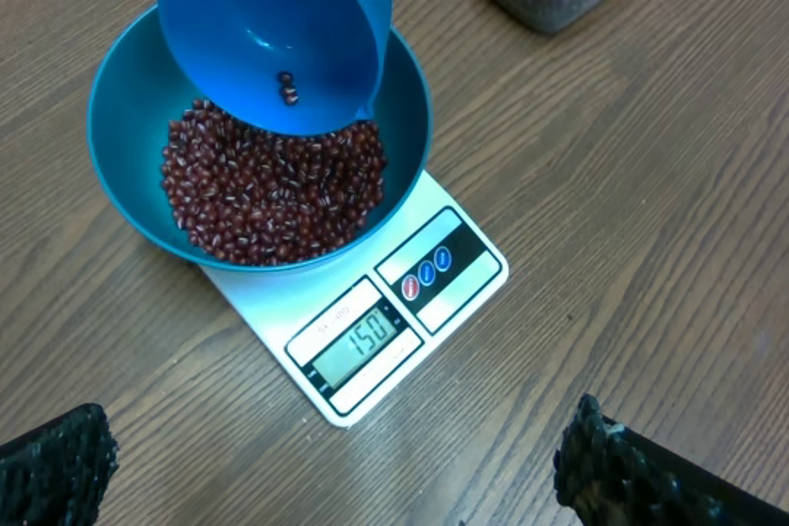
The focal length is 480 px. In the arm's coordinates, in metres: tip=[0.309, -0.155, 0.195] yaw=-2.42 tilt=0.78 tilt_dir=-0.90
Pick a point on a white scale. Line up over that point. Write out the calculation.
White scale: pixel (351, 316)
Where the gripper would land: (326, 425)
Gap right in the image ≈ 0.014 m
Gap up in the image ≈ 0.063 m
Image right, in the arm's axes = (cos(yaw), sin(yaw)) = (cos(-2.42), sin(-2.42)) = (-0.751, -0.661)
Image up, in the arm's axes = (-sin(yaw), cos(yaw)) = (0.661, -0.751)
Move = gap right · image right + gap up · image up = 0.014 · (-0.751, -0.661) + 0.063 · (0.661, -0.751) = (0.031, -0.057) m
Target = tip + move = (0.309, -0.155) + (0.031, -0.057) = (0.340, -0.212) m
Distance to move = √(0.031² + (-0.057)²) = 0.065 m
Lined up before moving (within 0.02 m)? 0.065 ≥ 0.02, so no
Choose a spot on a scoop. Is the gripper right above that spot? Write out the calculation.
Scoop: pixel (237, 41)
Where the gripper would land: (326, 425)
Gap right in the image ≈ -0.044 m
Gap up in the image ≈ 0.159 m
Image right, in the arm's axes = (cos(yaw), sin(yaw)) = (cos(-2.42), sin(-2.42)) = (-0.751, -0.661)
Image up, in the arm's axes = (-sin(yaw), cos(yaw)) = (0.661, -0.751)
Move = gap right · image right + gap up · image up = -0.044 · (-0.751, -0.661) + 0.159 · (0.661, -0.751) = (0.138, -0.090) m
Target = tip + move = (0.309, -0.155) + (0.138, -0.090) = (0.447, -0.245) m
Distance to move = √(0.138² + (-0.090)²) = 0.165 m
Lined up (within 0.02 m)? 0.165 ≥ 0.02, so no
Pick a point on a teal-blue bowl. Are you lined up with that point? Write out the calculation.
Teal-blue bowl: pixel (143, 92)
Where the gripper would land: (326, 425)
Gap right in the image ≈ -0.106 m
Gap up in the image ≈ 0.173 m
Image right, in the arm's axes = (cos(yaw), sin(yaw)) = (cos(-2.42), sin(-2.42)) = (-0.751, -0.661)
Image up, in the arm's axes = (-sin(yaw), cos(yaw)) = (0.661, -0.751)
Move = gap right · image right + gap up · image up = -0.106 · (-0.751, -0.661) + 0.173 · (0.661, -0.751) = (0.194, -0.060) m
Target = tip + move = (0.309, -0.155) + (0.194, -0.060) = (0.503, -0.215) m
Distance to move = √(0.194² + (-0.060)²) = 0.203 m
Lined up (within 0.02 m)? 0.203 ≥ 0.02, so no
